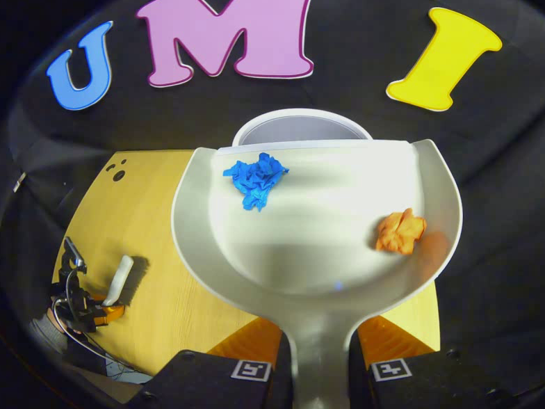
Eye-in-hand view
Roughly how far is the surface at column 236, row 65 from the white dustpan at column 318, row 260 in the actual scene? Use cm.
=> 34.9
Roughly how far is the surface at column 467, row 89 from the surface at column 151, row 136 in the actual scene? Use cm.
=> 71.9
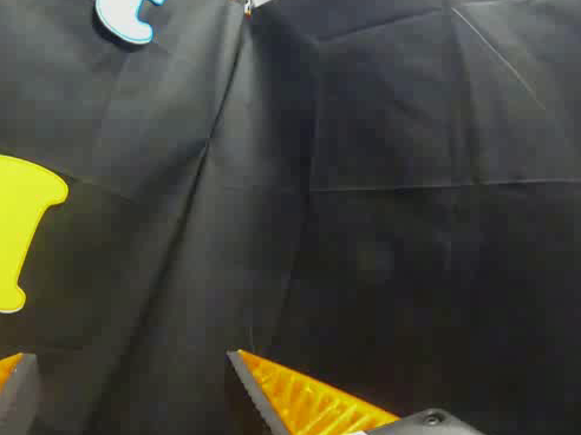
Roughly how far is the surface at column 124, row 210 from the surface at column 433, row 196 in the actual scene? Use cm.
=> 61.1
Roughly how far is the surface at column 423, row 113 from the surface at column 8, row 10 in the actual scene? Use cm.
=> 86.4
